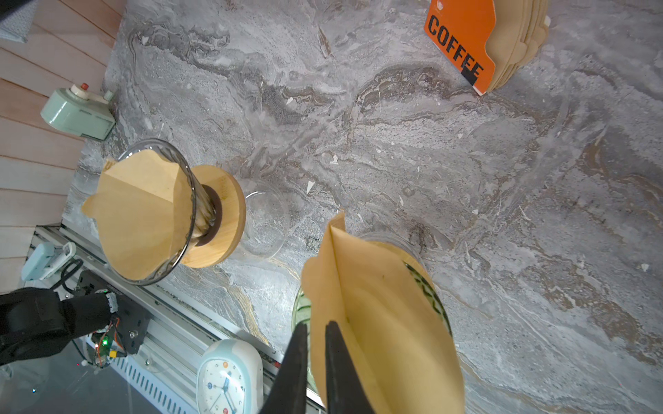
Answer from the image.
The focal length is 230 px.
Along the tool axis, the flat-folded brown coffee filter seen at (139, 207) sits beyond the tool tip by 3.9 inches.
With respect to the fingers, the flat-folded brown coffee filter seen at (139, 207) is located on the left.
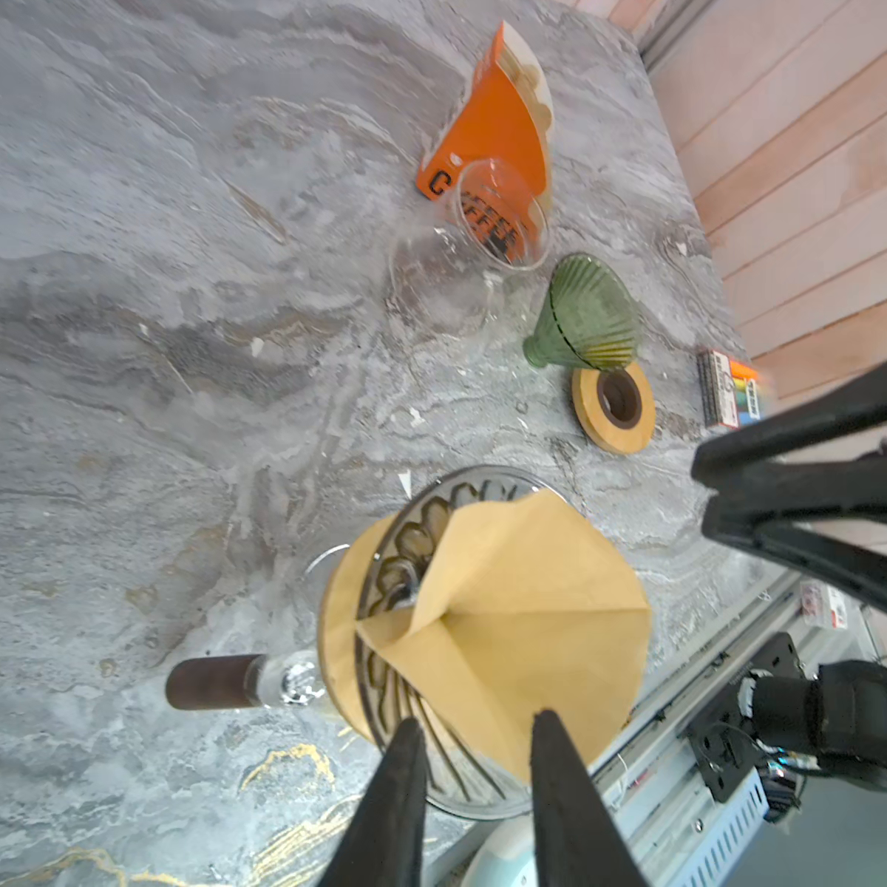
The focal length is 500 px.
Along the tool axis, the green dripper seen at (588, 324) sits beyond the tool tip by 14.6 inches.
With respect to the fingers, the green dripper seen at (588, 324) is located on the right.
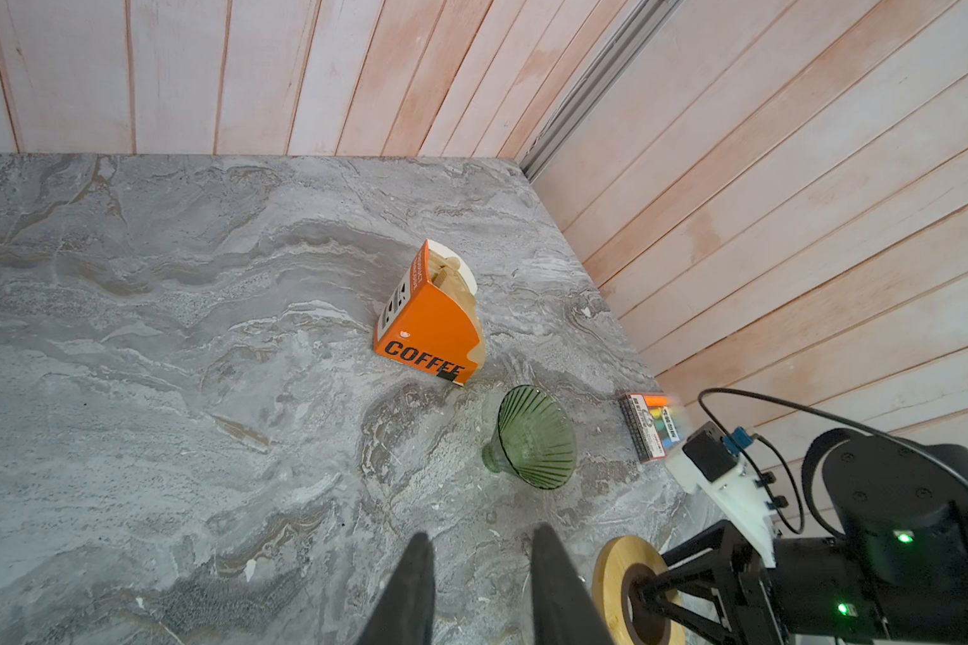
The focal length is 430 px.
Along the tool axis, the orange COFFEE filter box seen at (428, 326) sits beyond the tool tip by 12.0 inches.
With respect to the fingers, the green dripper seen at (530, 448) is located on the right.
